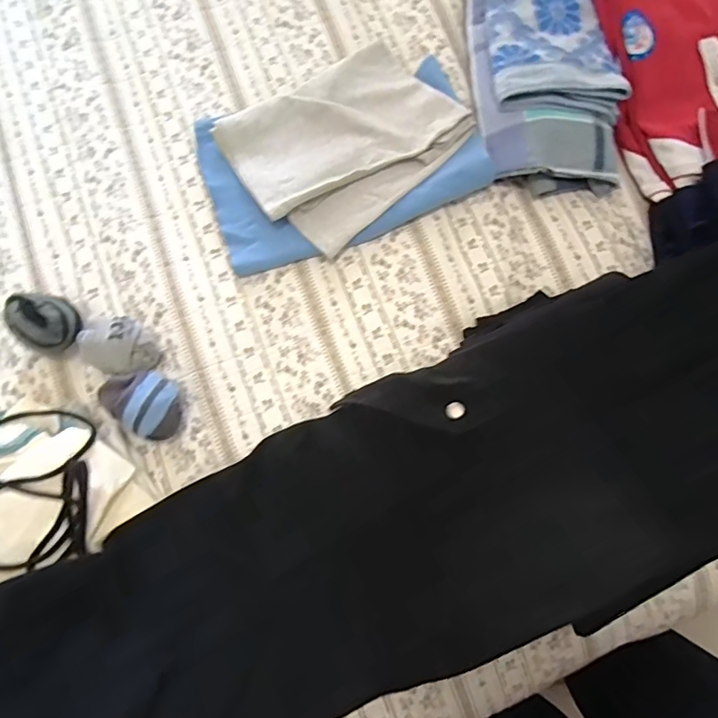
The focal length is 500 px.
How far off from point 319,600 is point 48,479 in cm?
28.5

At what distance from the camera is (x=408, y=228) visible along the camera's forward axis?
61.2 centimetres

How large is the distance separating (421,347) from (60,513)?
397mm

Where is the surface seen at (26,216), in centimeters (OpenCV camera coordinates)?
(-39.9, -17.1, 60.2)

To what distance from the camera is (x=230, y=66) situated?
648mm

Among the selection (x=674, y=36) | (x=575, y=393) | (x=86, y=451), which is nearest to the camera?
(x=86, y=451)

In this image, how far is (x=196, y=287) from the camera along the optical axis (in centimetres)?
58.4

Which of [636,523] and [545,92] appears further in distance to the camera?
[545,92]

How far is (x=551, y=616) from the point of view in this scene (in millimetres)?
522

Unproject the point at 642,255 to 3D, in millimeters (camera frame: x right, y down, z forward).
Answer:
(359, -130, 633)

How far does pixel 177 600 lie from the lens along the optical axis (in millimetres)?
481

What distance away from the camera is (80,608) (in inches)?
17.10

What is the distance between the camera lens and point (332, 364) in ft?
1.898

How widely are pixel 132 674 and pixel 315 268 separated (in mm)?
440

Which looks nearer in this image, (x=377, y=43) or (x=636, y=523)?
(x=636, y=523)

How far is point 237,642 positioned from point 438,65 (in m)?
0.705

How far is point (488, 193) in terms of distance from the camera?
24.63 inches

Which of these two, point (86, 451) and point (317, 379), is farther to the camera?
point (317, 379)

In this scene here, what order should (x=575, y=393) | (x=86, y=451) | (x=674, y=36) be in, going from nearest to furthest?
(x=86, y=451)
(x=575, y=393)
(x=674, y=36)

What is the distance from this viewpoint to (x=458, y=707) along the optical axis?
0.530 metres

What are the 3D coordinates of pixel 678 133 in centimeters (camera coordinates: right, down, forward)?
(39.7, -28.0, 62.2)

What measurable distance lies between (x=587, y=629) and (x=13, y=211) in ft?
2.632

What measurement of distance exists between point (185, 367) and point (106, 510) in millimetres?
169
